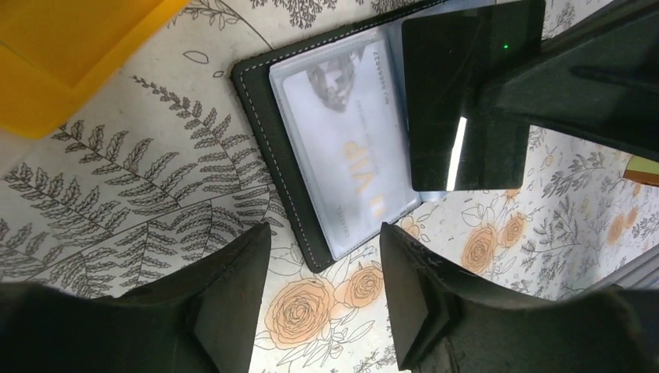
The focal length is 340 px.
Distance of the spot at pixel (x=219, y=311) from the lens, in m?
0.082 m.
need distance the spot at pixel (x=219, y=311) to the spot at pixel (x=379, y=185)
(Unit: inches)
About 4.3 in.
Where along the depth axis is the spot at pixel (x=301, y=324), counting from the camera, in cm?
17.7 cm.
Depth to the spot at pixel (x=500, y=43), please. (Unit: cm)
Roughly 13.7 cm from the viewpoint.
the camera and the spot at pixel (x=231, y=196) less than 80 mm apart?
no
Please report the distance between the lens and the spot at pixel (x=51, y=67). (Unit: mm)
About 73 mm.
